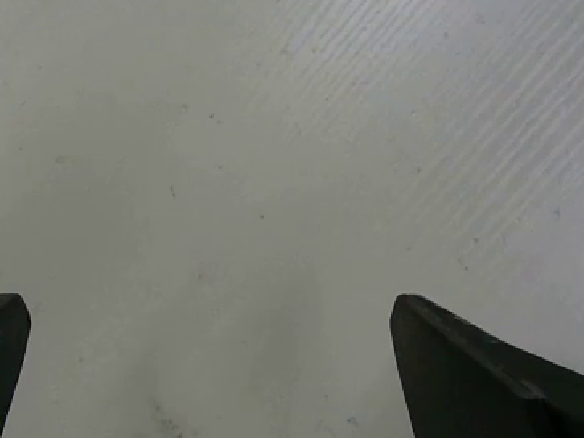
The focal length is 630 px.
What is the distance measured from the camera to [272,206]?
0.698ft

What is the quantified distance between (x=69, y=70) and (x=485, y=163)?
0.480ft

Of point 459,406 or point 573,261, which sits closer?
point 459,406

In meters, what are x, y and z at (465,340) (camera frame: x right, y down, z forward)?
(0.030, 0.021, 0.112)

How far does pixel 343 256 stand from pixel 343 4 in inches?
3.26

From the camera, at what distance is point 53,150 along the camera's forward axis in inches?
8.76

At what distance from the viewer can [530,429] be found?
8.3 cm

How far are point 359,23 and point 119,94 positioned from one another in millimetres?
86

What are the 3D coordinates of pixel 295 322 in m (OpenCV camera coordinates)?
(0.001, 0.035, 0.212)

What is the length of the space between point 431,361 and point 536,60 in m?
0.120

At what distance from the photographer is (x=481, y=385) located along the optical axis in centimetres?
9.9

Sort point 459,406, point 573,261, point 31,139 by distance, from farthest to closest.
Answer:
point 31,139 → point 573,261 → point 459,406

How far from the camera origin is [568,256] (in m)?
0.202

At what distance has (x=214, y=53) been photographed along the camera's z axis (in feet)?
0.706

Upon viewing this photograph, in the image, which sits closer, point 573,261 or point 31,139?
point 573,261

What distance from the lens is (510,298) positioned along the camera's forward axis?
0.204 metres

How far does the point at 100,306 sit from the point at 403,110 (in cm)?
12.4

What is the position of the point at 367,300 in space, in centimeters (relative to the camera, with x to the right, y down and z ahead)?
(2.4, 2.7, 20.9)

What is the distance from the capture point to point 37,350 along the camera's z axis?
0.223 m

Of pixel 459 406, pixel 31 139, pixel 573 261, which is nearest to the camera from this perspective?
pixel 459 406

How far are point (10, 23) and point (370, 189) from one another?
14.5 cm

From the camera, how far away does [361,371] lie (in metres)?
0.209

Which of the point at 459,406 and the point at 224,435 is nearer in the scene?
the point at 459,406
